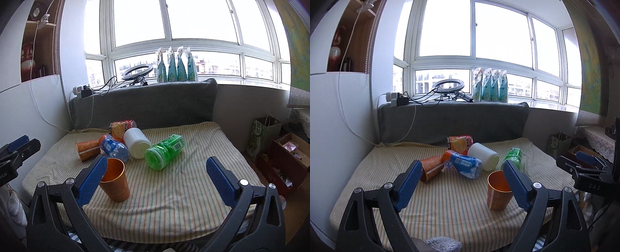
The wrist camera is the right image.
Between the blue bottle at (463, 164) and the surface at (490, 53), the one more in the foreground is the blue bottle at (463, 164).
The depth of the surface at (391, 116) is 53 centimeters.
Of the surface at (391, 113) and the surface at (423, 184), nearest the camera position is the surface at (423, 184).
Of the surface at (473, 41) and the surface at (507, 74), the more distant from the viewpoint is the surface at (507, 74).
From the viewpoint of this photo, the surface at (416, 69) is 116 centimeters away.
